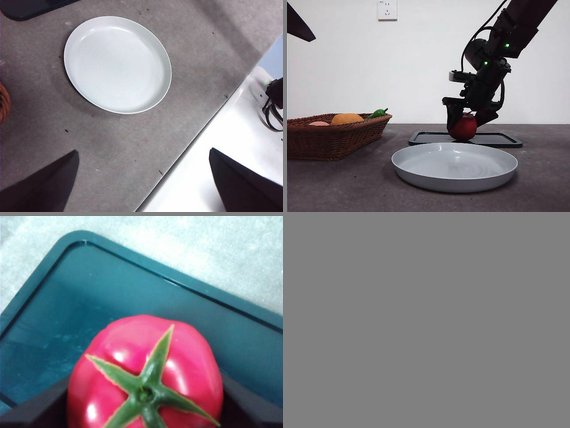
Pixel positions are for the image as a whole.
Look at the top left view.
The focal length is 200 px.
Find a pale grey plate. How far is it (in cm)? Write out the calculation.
Position in the image: (117, 64)
Edges: (67, 39), (168, 90)
Span in the image = sqrt((168 - 67)^2 + (90 - 39)^2) = 113 px
Real span ≈ 18.9 cm
Distance = focal length * real span / span in the image = 200 * 18.9 / 113 = 33.5 cm
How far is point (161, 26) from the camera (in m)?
0.43
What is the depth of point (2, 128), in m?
0.27
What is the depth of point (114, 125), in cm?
32.3
